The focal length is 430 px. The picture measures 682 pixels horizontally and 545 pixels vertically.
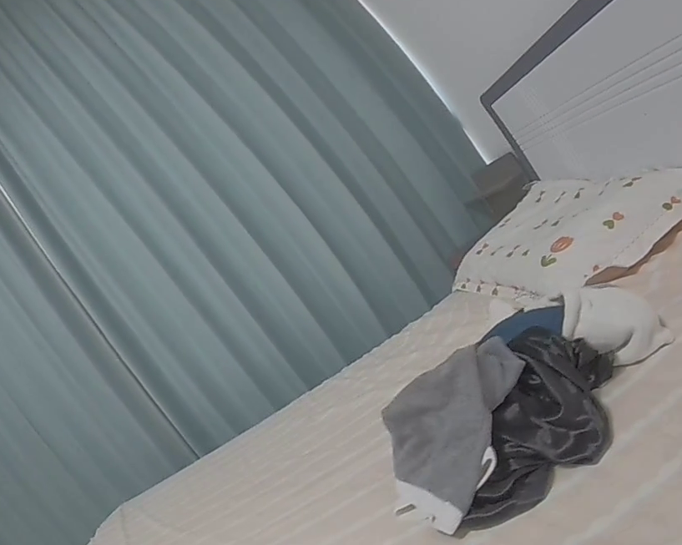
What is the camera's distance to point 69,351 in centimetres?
170.6

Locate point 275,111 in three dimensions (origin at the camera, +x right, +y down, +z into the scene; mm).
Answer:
(-236, -648, 1731)

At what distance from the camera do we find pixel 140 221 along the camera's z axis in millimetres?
1706

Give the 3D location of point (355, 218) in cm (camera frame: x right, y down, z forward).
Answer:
(5.9, -21.2, 176.4)

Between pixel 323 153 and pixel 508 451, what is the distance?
145.6 centimetres

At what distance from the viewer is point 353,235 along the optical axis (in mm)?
1764

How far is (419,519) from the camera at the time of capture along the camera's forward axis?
506mm

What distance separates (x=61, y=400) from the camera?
5.615 ft

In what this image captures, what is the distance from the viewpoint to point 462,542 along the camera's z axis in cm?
42.8

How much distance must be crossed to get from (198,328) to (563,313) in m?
1.467

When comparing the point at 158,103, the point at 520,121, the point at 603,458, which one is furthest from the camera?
the point at 158,103

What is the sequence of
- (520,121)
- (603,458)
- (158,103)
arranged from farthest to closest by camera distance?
(158,103) → (520,121) → (603,458)

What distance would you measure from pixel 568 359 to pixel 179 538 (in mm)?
879

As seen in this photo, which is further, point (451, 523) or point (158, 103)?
point (158, 103)

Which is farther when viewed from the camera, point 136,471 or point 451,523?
point 136,471

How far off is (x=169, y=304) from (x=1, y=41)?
1.589 metres

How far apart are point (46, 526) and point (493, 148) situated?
2.820 meters

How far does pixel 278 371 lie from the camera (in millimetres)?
1763

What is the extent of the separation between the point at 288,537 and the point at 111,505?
1.704m

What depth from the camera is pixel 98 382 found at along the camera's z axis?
1.719m

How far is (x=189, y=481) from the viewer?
1222mm

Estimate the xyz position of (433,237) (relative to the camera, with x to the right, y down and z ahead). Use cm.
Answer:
(36.9, -14.2, 179.2)
